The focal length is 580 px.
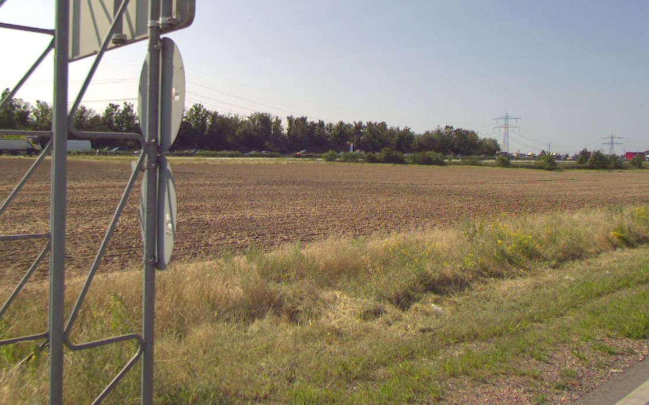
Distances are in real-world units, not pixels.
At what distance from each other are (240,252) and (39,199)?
9.22m

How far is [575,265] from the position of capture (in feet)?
29.7

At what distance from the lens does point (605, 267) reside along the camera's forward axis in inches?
354

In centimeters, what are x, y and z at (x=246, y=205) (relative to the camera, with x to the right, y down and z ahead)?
(-239, 8, 1738)

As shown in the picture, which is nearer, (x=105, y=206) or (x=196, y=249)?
(x=196, y=249)

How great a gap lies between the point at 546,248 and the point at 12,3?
8679 mm

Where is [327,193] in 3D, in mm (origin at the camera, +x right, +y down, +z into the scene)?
(54, -377, 24001)

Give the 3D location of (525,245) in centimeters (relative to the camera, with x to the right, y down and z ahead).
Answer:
(310, 63, 956)

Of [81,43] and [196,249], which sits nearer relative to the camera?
[81,43]

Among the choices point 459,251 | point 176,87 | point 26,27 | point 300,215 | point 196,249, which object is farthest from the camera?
point 300,215

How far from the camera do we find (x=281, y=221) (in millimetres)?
14025

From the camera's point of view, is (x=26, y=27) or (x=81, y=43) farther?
(x=26, y=27)

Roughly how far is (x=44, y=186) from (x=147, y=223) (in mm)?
11452

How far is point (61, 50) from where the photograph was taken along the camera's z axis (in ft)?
13.2

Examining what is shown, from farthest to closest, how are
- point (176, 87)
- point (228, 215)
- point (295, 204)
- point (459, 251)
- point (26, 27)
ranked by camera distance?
1. point (295, 204)
2. point (228, 215)
3. point (459, 251)
4. point (26, 27)
5. point (176, 87)

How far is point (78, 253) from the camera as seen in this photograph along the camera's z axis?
908 centimetres

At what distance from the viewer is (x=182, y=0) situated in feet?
9.32

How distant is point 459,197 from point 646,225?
12639 mm

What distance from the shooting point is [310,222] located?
1422 cm

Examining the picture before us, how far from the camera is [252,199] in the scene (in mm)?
19554

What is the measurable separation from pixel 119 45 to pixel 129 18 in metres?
0.15

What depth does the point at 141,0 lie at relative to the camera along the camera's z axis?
282 centimetres

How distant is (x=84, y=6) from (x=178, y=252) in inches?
286
